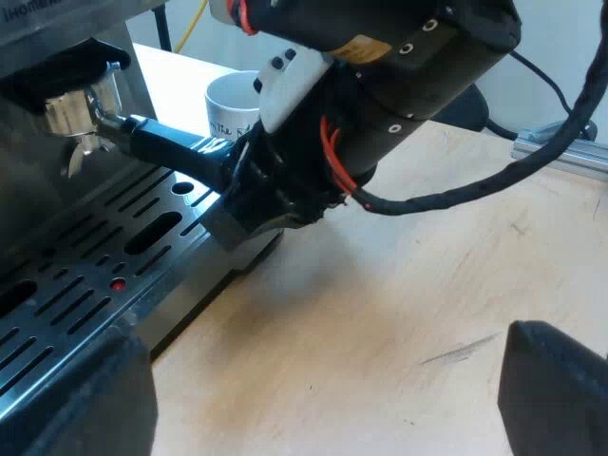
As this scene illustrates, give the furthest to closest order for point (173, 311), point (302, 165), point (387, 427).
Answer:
point (173, 311) > point (387, 427) > point (302, 165)

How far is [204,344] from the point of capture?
1.425ft

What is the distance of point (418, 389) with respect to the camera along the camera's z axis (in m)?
0.40

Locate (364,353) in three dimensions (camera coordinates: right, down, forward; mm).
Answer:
(39, 83, 428)

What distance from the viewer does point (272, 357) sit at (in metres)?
0.42

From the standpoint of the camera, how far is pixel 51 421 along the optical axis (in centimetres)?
8.3

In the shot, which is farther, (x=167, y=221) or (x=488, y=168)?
(x=488, y=168)

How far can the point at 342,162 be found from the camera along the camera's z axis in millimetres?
284

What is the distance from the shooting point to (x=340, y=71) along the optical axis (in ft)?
0.84

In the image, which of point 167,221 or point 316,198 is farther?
point 167,221

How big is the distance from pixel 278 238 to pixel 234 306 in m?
0.09

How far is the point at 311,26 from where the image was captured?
0.20 m

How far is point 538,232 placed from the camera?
533mm

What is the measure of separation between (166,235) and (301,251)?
0.413ft

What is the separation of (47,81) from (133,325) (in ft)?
0.52

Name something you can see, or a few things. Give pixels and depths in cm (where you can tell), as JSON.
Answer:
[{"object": "counter", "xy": [380, 323], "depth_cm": 45.0}, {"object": "metal holder", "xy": [81, 113], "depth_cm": 36.2}, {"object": "white mug", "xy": [231, 103]}, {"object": "espresso machine", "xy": [38, 47], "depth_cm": 27.2}]

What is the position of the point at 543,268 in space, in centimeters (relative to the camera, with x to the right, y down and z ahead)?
(19.9, 2.2, 49.7)

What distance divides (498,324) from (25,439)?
0.41 metres
